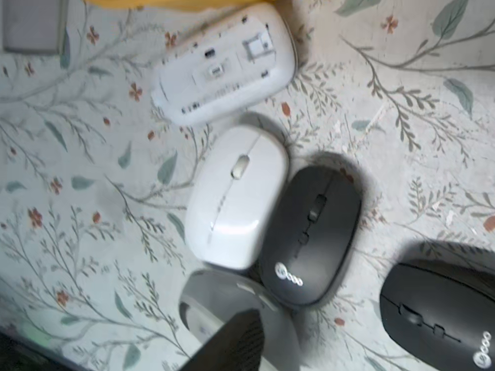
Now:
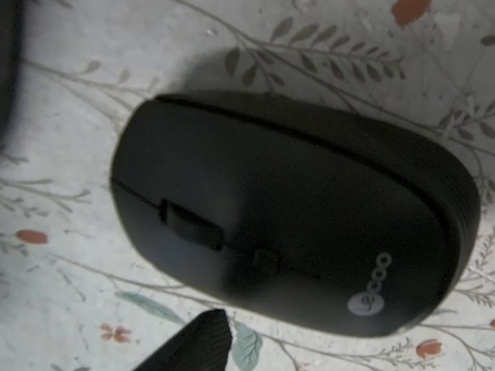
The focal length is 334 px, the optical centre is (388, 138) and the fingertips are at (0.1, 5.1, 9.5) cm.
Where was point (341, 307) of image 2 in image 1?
[470, 360]
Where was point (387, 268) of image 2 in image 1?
[489, 340]
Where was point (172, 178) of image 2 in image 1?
[403, 294]
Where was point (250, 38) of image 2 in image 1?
[429, 238]
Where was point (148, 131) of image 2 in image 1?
[395, 276]
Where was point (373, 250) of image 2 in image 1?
[482, 330]
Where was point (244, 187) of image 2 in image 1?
[430, 300]
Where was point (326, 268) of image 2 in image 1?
[463, 337]
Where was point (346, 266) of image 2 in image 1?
[471, 337]
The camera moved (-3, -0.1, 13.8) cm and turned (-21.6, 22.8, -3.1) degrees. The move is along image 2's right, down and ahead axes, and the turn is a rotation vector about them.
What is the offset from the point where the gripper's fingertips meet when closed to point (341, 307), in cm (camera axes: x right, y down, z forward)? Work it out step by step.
Match in image 1: (470, 360)
Lens distortion: small, but non-square pixels can throw off triangulation
Depth ~ 8.6 cm
Right of the camera ~ -1.2 cm
Down from the camera ~ 4.1 cm
Offset = (right, down, depth) - fingertips = (-1.2, 4.1, 8.6) - (0.1, 5.1, 9.5) = (-1.3, -1.0, -0.9) cm
Is that point where the fingertips would close? maybe
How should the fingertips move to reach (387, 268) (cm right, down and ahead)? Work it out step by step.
Match in image 1: (489, 340)
Lens distortion: small, but non-square pixels can throw off triangulation
Depth ~ 8.1 cm
Right of the camera ~ 0.0 cm
Down from the camera ~ 2.9 cm
Offset = (right, down, depth) - fingertips = (0.0, 2.9, 8.1) - (0.1, 5.1, 9.5) = (-0.1, -2.2, -1.4) cm
Is that point where the fingertips would close? no
